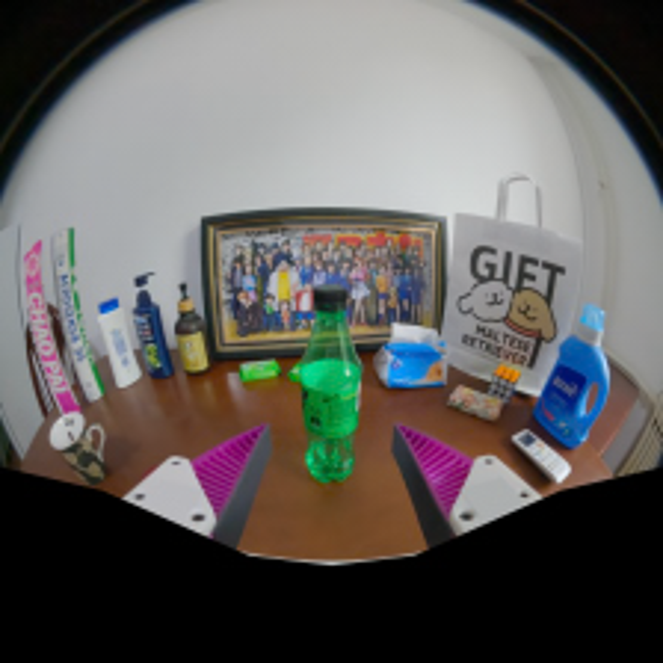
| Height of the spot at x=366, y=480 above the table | 0 millimetres |
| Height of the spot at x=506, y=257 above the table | 275 millimetres |
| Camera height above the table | 295 millimetres |
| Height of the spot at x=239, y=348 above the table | 34 millimetres |
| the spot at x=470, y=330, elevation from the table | 103 millimetres |
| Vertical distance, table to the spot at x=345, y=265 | 215 millimetres |
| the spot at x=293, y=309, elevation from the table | 117 millimetres |
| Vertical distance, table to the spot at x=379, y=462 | 0 millimetres |
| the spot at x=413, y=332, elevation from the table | 107 millimetres |
